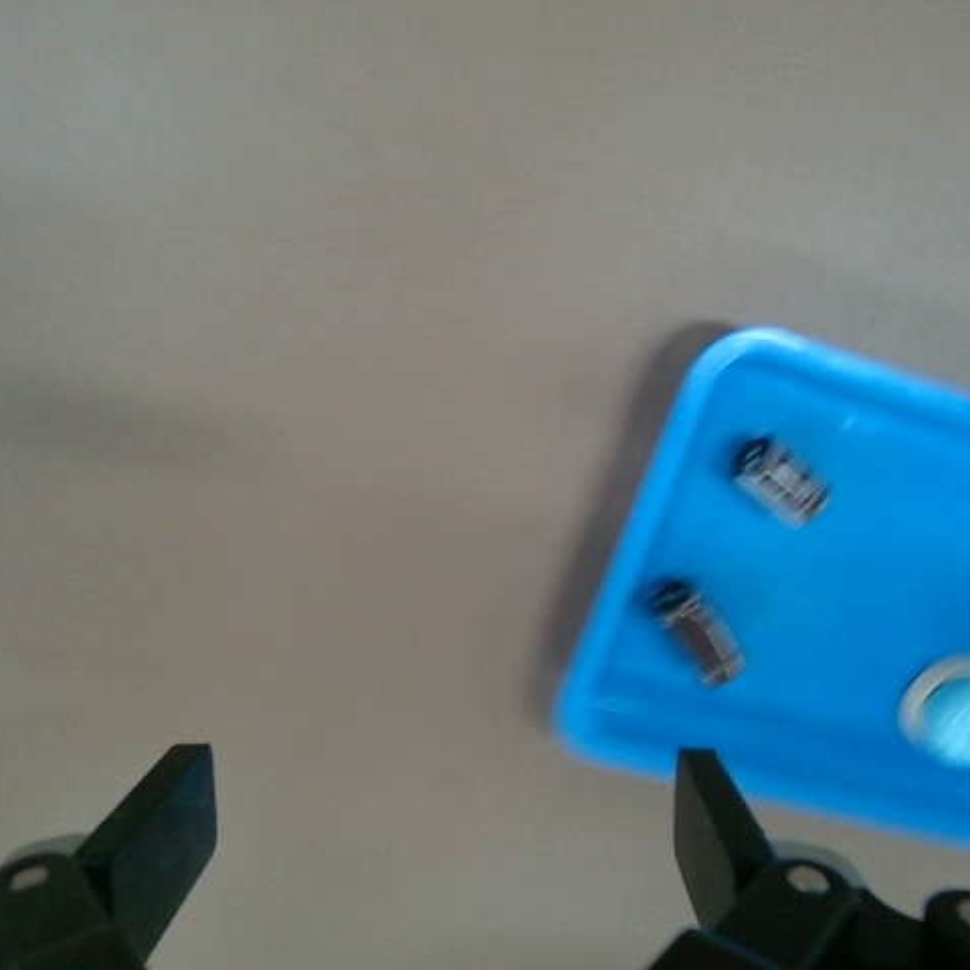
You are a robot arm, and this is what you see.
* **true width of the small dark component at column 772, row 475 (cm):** 3.0
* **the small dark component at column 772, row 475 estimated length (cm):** 5.3
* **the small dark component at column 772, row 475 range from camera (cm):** 41.5
